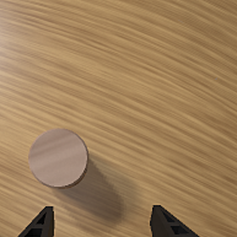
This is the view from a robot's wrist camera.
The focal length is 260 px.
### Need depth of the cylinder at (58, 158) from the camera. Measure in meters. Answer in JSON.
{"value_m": 0.123}

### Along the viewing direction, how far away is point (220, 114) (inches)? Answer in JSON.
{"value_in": 7.0}

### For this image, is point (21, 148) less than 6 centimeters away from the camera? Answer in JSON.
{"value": false}

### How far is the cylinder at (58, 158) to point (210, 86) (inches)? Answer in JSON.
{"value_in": 4.8}

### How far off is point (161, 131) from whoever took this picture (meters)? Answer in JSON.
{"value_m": 0.169}

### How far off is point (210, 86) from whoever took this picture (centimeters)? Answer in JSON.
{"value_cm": 18.3}

